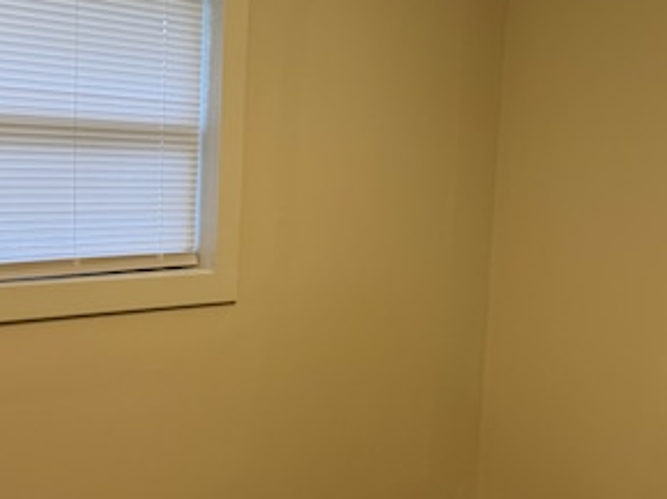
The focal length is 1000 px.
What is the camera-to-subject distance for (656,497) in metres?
3.29

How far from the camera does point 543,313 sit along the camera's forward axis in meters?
3.58

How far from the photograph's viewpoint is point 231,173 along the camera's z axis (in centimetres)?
288

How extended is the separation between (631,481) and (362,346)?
1.02 metres

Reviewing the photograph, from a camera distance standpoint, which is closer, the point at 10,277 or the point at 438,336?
the point at 10,277

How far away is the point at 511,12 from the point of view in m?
3.62

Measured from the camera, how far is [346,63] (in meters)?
3.13

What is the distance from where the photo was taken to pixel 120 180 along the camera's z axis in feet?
9.03

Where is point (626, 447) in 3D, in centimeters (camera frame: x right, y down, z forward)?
(99, 67, 336)

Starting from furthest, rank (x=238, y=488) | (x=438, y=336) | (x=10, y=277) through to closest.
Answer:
(x=438, y=336) > (x=238, y=488) > (x=10, y=277)

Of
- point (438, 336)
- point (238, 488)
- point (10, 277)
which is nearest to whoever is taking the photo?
point (10, 277)

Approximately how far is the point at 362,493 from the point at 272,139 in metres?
1.27

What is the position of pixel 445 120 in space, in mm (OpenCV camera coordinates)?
(389, -449, 3471)

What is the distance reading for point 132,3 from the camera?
2709mm

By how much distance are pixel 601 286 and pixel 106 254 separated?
168 centimetres

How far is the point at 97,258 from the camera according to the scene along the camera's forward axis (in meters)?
2.72

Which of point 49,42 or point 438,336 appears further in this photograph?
point 438,336

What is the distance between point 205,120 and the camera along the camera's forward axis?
2.88 metres

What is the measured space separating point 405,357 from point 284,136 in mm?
946

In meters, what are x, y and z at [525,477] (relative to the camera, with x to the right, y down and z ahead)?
(0.71, 0.84, 3.66)

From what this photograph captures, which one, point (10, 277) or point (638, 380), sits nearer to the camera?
point (10, 277)

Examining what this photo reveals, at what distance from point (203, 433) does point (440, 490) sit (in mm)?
1136

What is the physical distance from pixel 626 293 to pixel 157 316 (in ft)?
5.16
